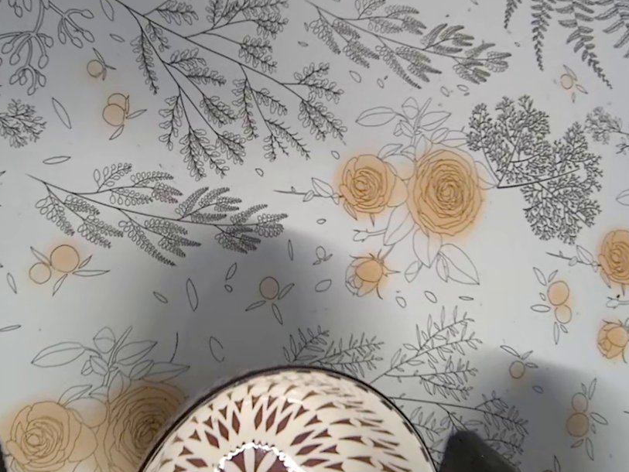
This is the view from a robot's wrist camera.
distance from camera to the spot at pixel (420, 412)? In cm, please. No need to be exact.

27 cm, roughly.

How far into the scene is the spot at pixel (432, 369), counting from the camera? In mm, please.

Looks like 272 mm.

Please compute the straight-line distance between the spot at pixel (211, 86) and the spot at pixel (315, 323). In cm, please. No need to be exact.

About 11 cm apart.

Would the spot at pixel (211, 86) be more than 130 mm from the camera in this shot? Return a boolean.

true

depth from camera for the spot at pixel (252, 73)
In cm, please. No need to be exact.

Looks like 23 cm.

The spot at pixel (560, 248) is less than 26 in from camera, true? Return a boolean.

true

